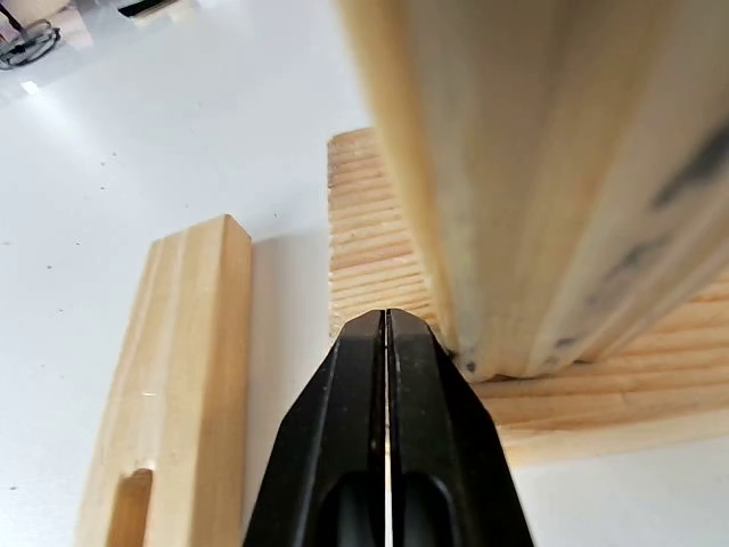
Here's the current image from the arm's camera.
Question: depth from camera for the spot at pixel (571, 318)
Use a full sentence.
Answer: From the look of it, the spot at pixel (571, 318) is 0.067 m from the camera.

Question: depth from camera for the spot at pixel (546, 442)
Use a full sentence.
Answer: From the look of it, the spot at pixel (546, 442) is 0.084 m from the camera.

Question: depth from camera for the spot at pixel (146, 495)
Use a full sentence.
Answer: From the look of it, the spot at pixel (146, 495) is 0.091 m from the camera.

Question: depth from camera for the spot at pixel (185, 150)
Use a full sentence.
Answer: From the look of it, the spot at pixel (185, 150) is 0.214 m from the camera.

Question: depth from camera for the spot at pixel (62, 302)
Use a full sentence.
Answer: From the look of it, the spot at pixel (62, 302) is 0.156 m from the camera.

Question: depth from camera for the spot at pixel (231, 307)
Use a full sentence.
Answer: From the look of it, the spot at pixel (231, 307) is 0.124 m from the camera.

Question: Using depth, how far is the spot at pixel (207, 505) from the spot at pixel (231, 307)? Use a full sentence.
Answer: Taking depth into account, the spot at pixel (207, 505) and the spot at pixel (231, 307) are 0.062 m apart.

